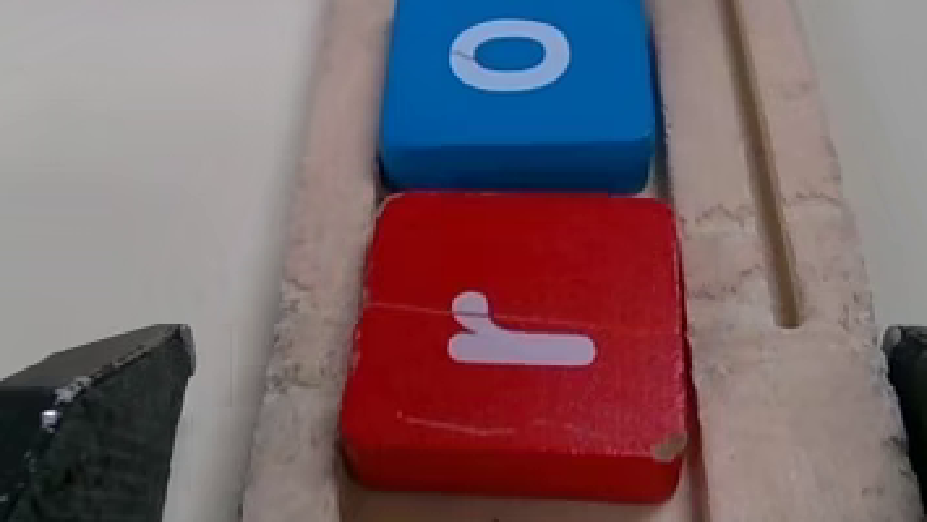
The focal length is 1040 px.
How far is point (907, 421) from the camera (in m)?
0.092
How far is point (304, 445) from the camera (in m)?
0.087
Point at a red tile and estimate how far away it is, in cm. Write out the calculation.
Location: (520, 340)
Edge pixels: (352, 343), (681, 350)
Apparent size = √((681 − 352)² + (350 − 343)²) = 329 px
True size ≈ 2.8 cm
Distance = focal length × true size ÷ apparent size = 1040 × 2.8 ÷ 329 = 8.9 cm
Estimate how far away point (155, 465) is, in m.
0.089
